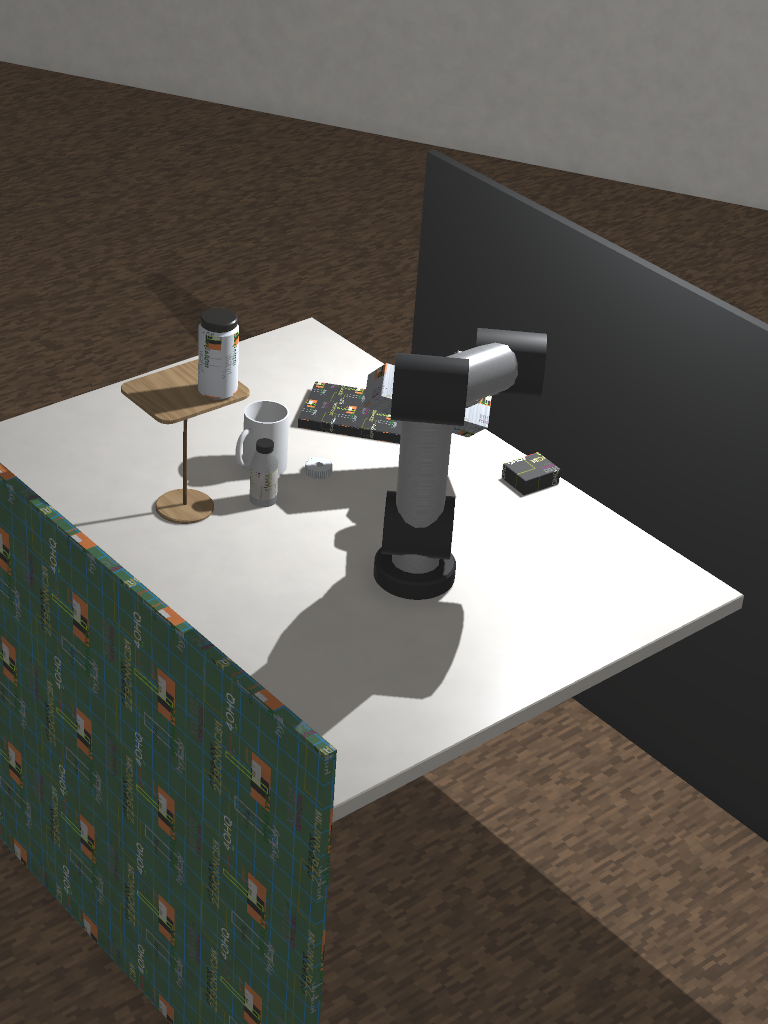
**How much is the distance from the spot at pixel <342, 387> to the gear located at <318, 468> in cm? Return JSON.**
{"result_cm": 28}

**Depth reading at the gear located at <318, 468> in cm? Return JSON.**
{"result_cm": 342}

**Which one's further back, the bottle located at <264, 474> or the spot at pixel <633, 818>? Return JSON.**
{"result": "spot at pixel <633, 818>"}

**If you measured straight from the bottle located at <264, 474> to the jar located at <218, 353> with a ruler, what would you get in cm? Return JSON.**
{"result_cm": 28}

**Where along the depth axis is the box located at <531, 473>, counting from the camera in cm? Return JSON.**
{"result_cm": 342}

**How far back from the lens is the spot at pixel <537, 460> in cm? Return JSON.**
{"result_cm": 346}

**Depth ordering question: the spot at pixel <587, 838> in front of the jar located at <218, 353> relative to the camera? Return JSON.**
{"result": false}

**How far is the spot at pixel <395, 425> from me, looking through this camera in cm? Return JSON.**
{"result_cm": 355}

